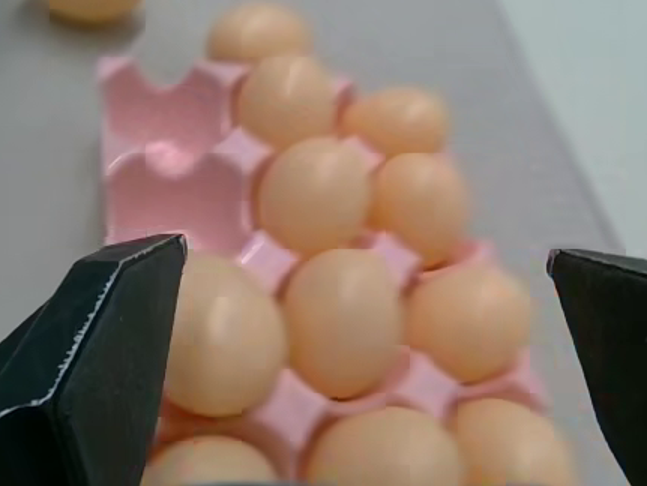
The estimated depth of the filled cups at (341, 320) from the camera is 0.168 metres.
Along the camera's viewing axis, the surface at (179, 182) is 0.206 metres out.
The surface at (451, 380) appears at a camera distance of 0.185 metres.
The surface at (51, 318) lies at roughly 0.066 metres from the camera.
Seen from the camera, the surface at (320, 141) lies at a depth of 0.201 metres.
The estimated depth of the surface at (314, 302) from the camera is 0.171 metres.
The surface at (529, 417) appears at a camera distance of 0.177 metres.
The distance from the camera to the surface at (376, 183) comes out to 0.211 metres.
